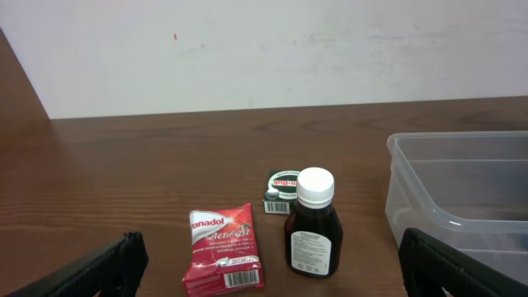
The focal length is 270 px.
> If a push sent the red Panadol pack sliding toward the white cap @ (314, 178), which direction would it head from the camera's viewpoint, right or left?
right
> If air were blown at the container @ (457, 197) from the photo's middle outward, which way would the container @ (457, 197) be pushed, left or right?
right
> If air were blown at the container @ (457, 197) from the photo's middle outward, which way would the container @ (457, 197) be pushed, left or right?
right
> Sweeping your eyes across this photo in one direction, from which side, left or right, should you start so that the red Panadol pack is seen before the white cap @ (314, 178)?
left
